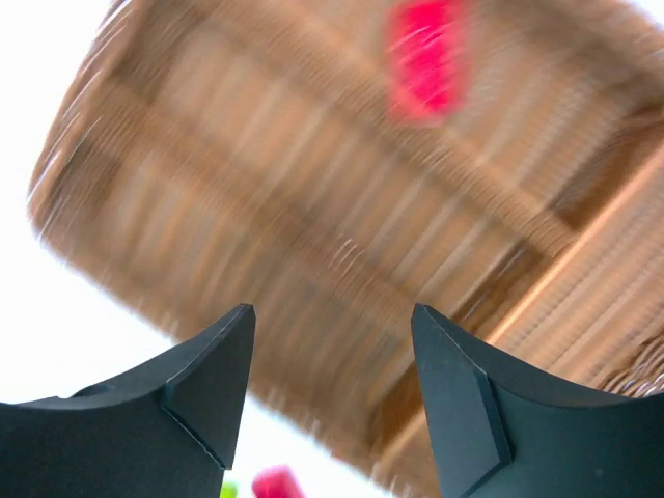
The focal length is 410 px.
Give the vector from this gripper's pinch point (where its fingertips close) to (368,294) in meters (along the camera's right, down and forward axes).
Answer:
(0.023, 0.007, 0.139)

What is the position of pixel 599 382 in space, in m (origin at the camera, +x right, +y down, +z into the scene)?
(0.181, 0.090, 0.282)

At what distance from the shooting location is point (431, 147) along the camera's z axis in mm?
262

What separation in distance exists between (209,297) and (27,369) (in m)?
0.18

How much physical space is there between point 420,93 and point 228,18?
130mm

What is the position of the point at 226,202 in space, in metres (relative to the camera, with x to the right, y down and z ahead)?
(-0.078, -0.035, 0.281)

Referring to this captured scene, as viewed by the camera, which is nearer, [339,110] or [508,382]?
[508,382]

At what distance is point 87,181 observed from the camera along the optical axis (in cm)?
25.6

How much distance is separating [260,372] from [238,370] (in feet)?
0.45

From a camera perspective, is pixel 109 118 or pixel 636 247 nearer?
pixel 109 118

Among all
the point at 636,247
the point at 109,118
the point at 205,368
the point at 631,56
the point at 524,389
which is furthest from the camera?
the point at 636,247

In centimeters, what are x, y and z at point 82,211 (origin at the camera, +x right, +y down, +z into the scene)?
(-16.7, -2.8, 26.3)

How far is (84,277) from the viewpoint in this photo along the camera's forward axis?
0.24 meters

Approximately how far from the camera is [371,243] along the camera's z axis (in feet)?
0.92

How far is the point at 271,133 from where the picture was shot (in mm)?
269

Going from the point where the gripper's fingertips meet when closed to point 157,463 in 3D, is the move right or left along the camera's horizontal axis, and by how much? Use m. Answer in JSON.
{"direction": "left", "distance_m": 0.029}

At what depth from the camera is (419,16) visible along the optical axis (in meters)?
0.24

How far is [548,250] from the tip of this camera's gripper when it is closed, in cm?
14.8

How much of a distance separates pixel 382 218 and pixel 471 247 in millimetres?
63

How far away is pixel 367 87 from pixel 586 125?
0.450ft

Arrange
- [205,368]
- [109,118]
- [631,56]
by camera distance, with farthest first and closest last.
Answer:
[109,118] > [631,56] > [205,368]

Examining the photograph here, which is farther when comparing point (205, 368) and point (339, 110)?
point (339, 110)

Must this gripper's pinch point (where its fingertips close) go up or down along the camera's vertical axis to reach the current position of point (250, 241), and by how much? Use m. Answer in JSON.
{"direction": "up", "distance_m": 0.031}

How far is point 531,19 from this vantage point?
23.2cm

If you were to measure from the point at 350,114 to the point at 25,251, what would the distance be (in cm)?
27.0

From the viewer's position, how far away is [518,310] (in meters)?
0.22

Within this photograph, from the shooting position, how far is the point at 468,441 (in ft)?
0.29
